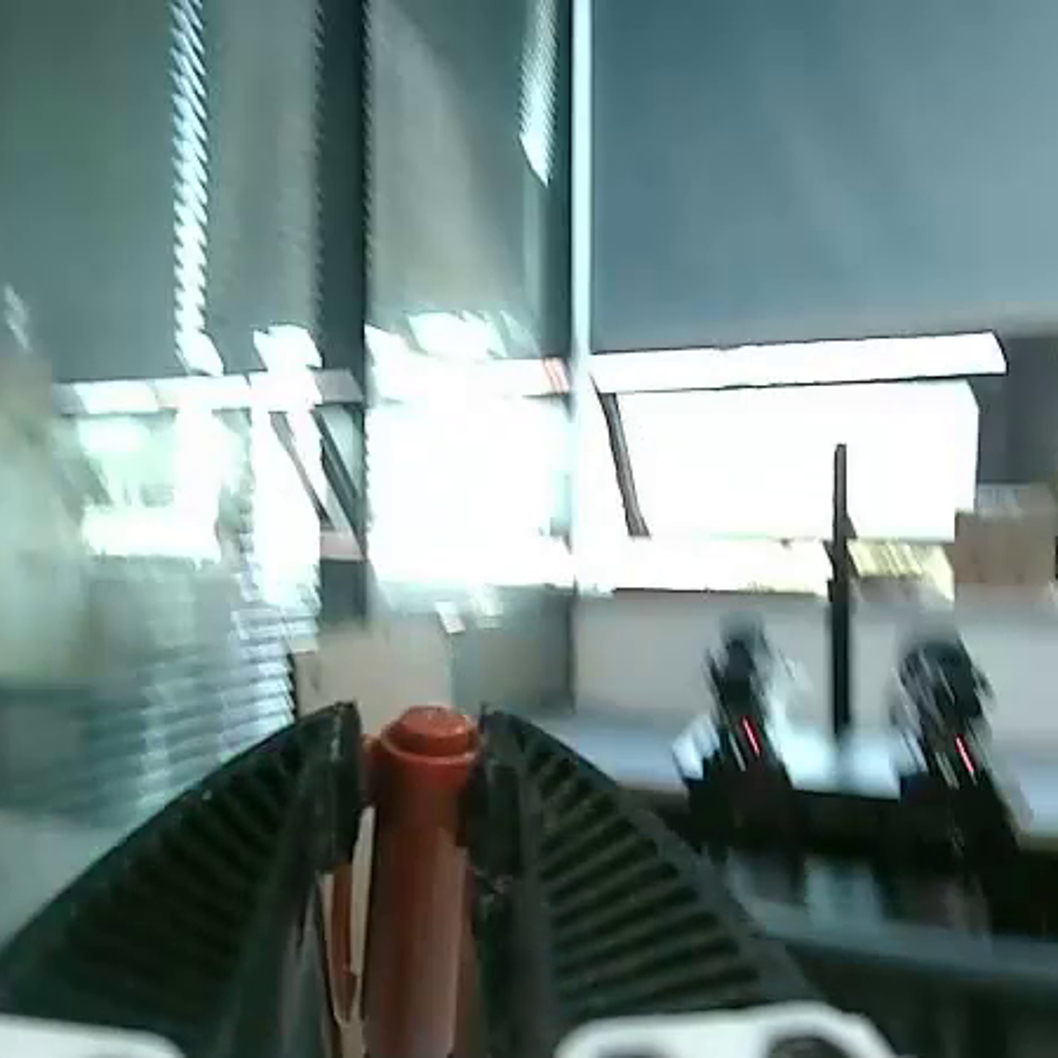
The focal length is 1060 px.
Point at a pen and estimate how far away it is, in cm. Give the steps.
Location: (426, 845)
Edges: (367, 915), (463, 918)
Size in pixels = sqrt((463 - 367)**2 + (918 - 915)**2) = 96 px
Real size ~ 1.2 cm
Distance from the camera = focal length * real size / size in pixels = 1060 * 1.2 / 96 = 13.2 cm
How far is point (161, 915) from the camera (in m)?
0.095
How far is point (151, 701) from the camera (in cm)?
115.9
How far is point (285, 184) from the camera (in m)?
1.334
